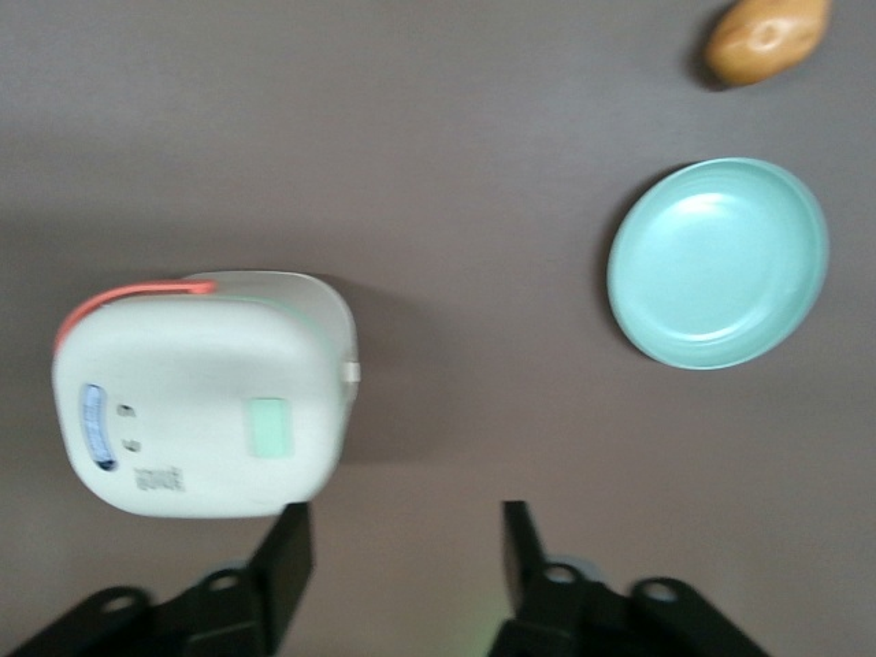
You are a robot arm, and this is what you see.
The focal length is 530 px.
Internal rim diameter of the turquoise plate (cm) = 19.0
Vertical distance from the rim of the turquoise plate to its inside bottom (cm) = 1.6
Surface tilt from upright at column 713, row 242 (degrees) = 89
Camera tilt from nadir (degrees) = 15
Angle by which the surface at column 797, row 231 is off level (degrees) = 23
